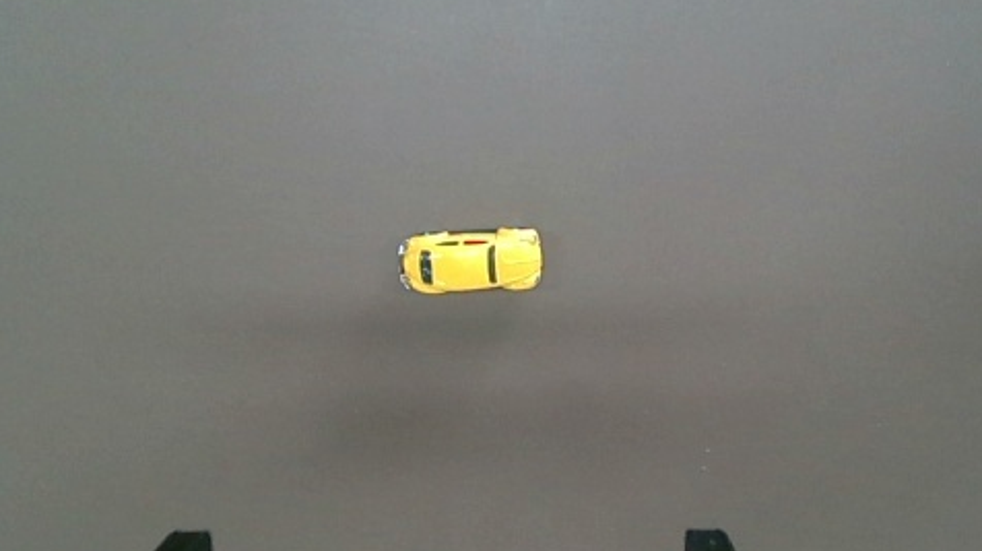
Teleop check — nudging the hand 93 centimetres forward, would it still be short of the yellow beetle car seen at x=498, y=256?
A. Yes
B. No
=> B
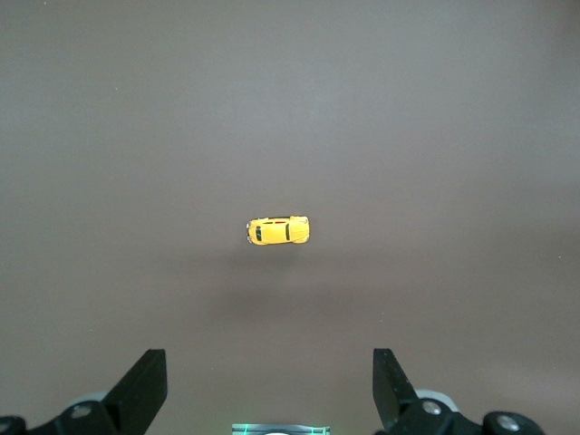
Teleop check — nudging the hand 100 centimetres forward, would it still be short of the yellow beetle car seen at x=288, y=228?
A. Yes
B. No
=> B
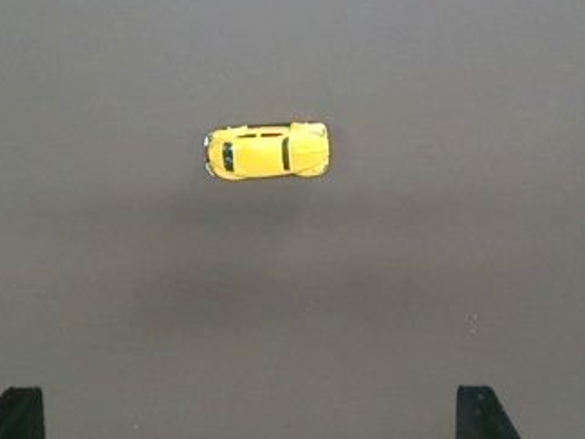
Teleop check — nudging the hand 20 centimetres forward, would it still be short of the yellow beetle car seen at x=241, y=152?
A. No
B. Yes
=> B
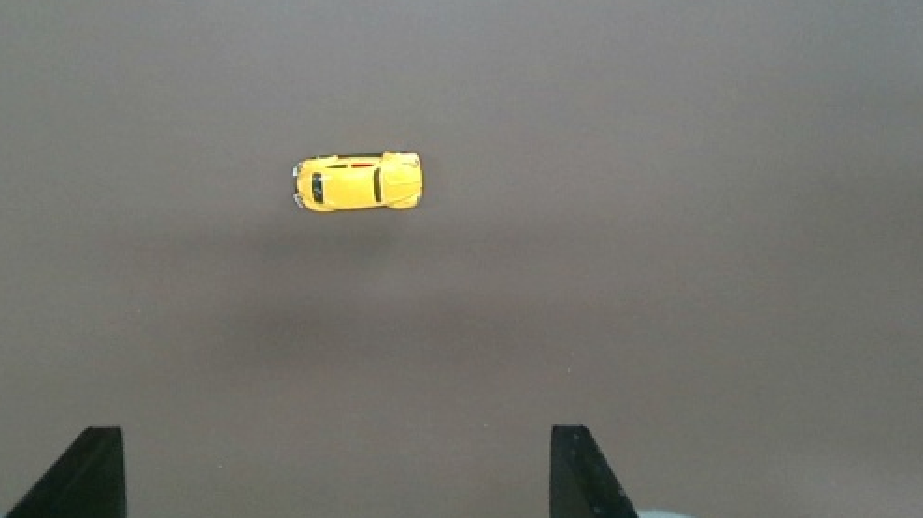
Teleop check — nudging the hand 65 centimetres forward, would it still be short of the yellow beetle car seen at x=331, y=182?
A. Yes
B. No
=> B
